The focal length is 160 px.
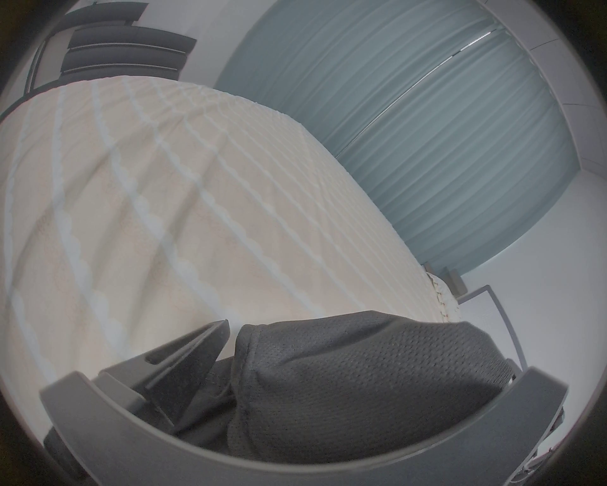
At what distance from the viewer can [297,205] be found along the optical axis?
0.303m

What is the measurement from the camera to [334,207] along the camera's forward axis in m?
0.433

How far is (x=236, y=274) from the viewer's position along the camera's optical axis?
152 mm

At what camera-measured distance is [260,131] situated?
16.04 inches

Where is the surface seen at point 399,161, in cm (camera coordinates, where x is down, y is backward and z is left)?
(-64.7, -111.3, -76.8)

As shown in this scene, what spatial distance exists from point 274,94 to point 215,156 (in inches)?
61.92

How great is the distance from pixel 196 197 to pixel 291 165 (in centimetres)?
29.4

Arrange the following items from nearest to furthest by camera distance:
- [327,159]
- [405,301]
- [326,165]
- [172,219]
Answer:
[172,219], [405,301], [326,165], [327,159]

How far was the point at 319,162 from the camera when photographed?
627 mm

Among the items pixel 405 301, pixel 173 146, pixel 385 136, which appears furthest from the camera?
pixel 385 136

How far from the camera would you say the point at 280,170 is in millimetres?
342

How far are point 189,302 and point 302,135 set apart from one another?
895mm

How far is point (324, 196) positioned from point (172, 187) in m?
0.354

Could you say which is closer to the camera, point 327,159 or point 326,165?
point 326,165

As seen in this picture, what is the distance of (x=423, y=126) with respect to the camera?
2.978 feet

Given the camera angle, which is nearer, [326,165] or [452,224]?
[326,165]

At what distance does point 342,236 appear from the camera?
362 millimetres

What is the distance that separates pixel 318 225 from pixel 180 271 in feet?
0.803

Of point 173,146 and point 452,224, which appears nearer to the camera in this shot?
point 173,146

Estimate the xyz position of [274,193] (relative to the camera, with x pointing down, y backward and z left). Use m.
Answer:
(-0.086, -0.277, 0.049)

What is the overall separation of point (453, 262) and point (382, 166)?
3.885 feet

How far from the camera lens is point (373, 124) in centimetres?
105.3

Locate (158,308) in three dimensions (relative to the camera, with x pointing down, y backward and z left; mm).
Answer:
(48, -91, 106)
